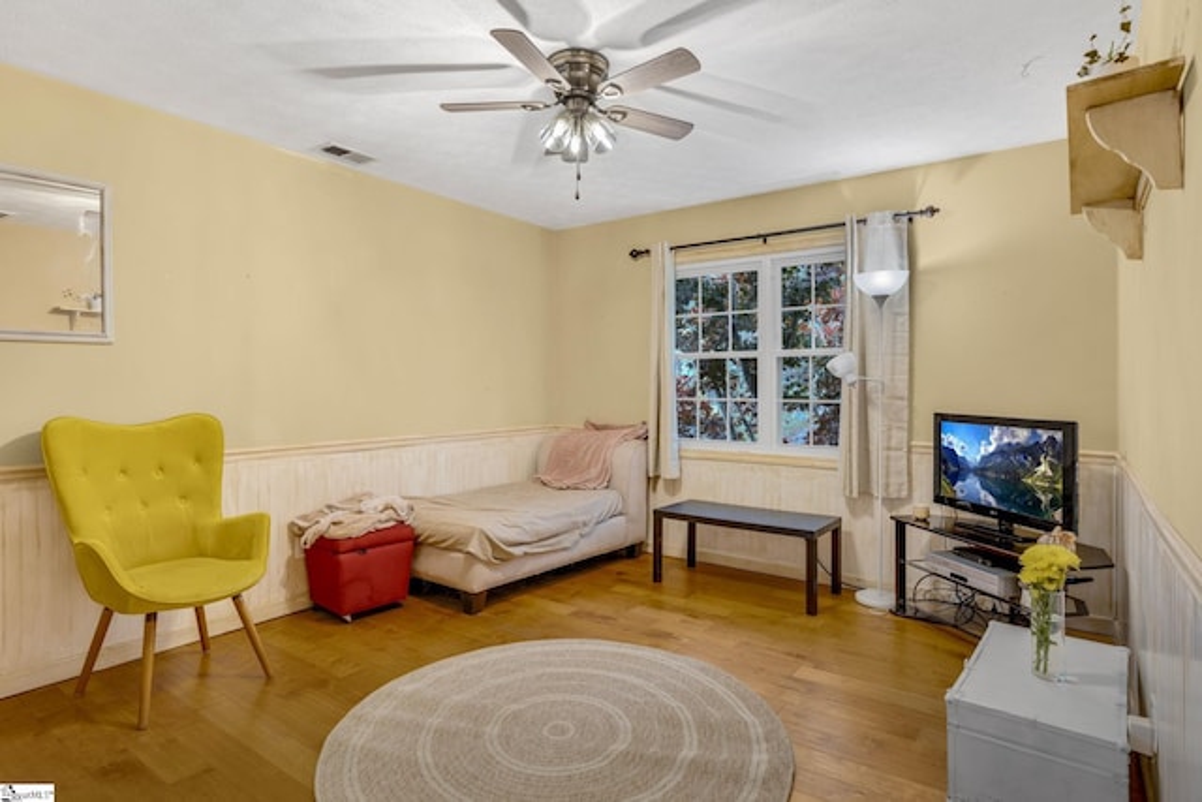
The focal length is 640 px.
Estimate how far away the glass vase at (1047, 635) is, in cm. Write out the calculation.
Edge pixels: (1046, 591), (1046, 679)
Actual size ≈ 25.0 cm
Apparent size = 679 - 591 = 88 px
Distance = focal length × actual size / apparent size = 640 × 25.0 / 88 = 181.8 cm
